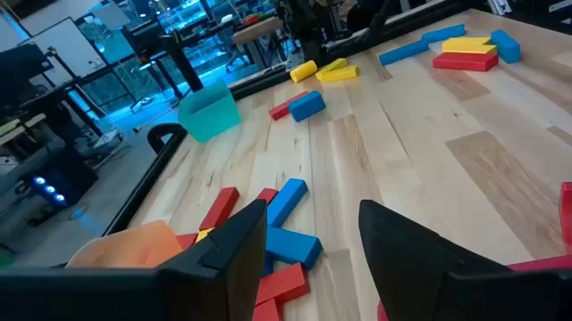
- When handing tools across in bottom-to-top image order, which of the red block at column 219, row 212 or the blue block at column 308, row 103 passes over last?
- the blue block
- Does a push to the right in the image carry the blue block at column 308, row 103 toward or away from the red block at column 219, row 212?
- away from
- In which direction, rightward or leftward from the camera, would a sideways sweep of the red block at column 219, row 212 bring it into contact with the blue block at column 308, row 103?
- rightward
